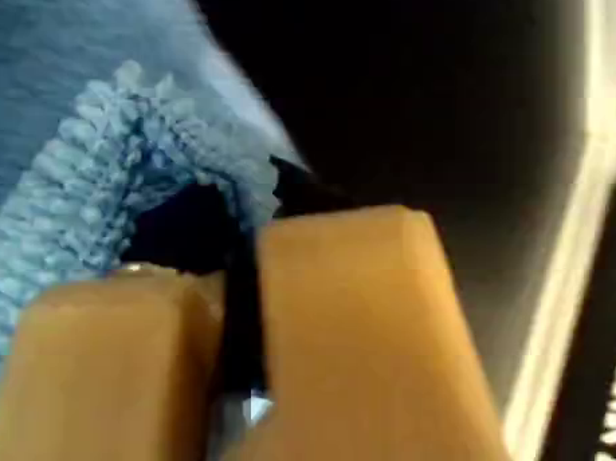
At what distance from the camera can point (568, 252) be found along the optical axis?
0.492 metres

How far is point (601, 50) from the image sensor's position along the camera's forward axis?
49.1 cm

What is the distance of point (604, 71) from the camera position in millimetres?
502

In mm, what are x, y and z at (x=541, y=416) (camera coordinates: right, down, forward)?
(158, 126, 452)

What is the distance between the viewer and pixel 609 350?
48.1 centimetres

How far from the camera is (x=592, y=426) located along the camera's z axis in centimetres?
45.6

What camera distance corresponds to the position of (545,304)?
1.555 ft

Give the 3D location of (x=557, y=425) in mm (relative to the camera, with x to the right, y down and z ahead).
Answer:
(172, 134, 459)

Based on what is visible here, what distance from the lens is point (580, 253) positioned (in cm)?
49.9

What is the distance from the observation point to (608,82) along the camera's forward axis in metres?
0.509

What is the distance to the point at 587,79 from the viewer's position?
0.509 metres
